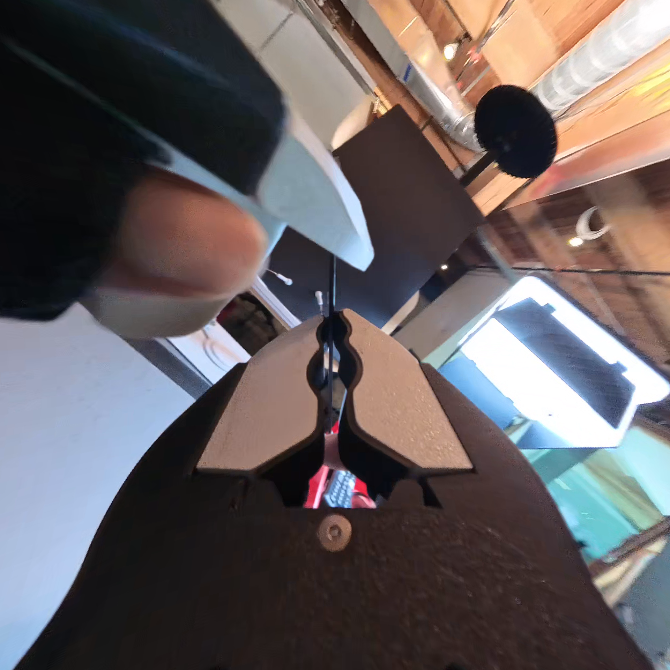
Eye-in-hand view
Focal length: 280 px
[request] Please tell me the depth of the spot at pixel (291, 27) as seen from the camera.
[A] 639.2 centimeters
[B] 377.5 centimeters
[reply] B
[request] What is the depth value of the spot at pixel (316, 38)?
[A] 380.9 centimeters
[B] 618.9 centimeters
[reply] A
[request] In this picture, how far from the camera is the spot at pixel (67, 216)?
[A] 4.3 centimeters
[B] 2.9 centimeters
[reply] A
